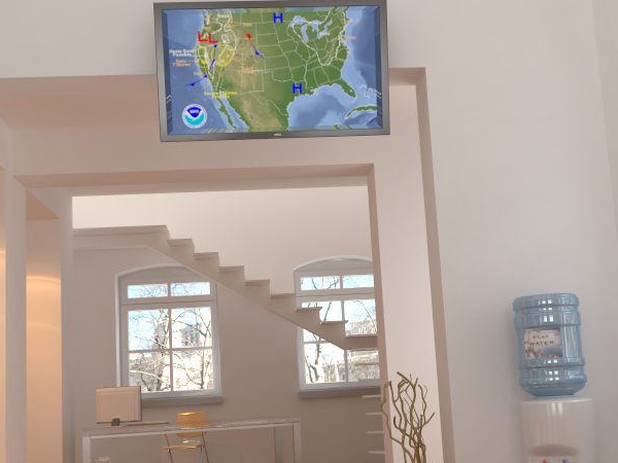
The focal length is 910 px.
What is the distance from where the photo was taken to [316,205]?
12.1 meters

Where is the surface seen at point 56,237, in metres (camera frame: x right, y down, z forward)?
(-2.72, 0.06, 9.88)

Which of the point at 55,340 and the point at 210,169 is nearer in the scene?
the point at 210,169

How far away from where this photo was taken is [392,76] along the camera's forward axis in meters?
5.88

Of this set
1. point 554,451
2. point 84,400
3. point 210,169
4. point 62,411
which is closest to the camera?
point 554,451

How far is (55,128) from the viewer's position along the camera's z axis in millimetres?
7973

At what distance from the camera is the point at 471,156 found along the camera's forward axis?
222 inches

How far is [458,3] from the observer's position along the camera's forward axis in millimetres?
5823

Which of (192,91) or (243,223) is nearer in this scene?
(192,91)

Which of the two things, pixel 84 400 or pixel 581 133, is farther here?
pixel 84 400

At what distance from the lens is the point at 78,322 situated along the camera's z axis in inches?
458

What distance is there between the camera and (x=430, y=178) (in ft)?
18.8

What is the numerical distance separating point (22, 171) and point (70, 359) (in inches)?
116

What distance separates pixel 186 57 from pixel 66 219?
5.28 metres

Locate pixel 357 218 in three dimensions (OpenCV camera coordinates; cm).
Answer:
(65, -17, 1209)

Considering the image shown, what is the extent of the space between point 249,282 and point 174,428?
6.96 feet

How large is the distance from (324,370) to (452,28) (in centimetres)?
873

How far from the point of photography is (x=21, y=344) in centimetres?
798

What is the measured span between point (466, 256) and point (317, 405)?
6.49 metres

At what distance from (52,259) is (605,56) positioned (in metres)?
6.35

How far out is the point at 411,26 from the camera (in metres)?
5.77

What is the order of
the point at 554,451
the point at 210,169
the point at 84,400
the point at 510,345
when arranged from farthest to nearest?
the point at 84,400 > the point at 210,169 > the point at 510,345 > the point at 554,451

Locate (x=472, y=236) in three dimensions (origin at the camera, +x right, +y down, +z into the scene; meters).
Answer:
(1.00, 0.03, 5.56)
